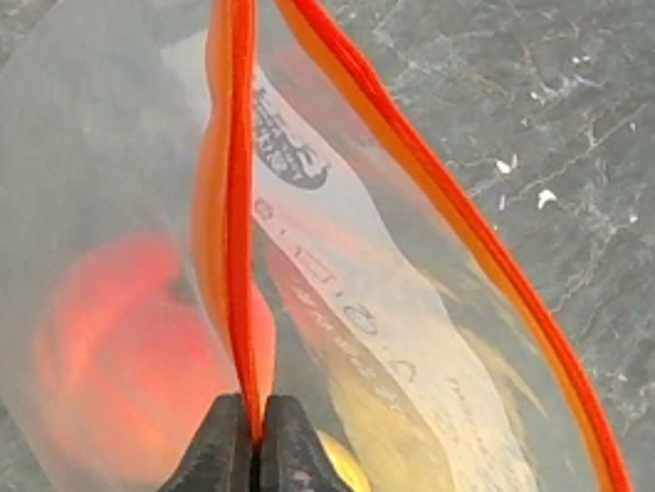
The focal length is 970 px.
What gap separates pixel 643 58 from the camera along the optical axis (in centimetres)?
50.1

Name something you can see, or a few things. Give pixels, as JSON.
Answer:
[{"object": "clear zip-top bag", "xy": [82, 166]}, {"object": "pale yellow fruit", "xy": [421, 451]}]

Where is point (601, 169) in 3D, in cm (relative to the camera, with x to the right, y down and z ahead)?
(13.3, -3.7, 47.9)

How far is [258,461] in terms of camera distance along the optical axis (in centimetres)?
11.7

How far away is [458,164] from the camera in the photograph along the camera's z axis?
460mm

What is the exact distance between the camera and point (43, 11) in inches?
16.81

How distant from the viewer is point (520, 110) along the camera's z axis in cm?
47.6

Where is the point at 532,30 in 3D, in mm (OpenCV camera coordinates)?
(101, -106, 488)

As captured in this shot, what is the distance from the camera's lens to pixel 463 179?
1.504 ft

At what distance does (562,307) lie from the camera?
1.493 feet

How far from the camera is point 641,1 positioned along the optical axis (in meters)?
0.509
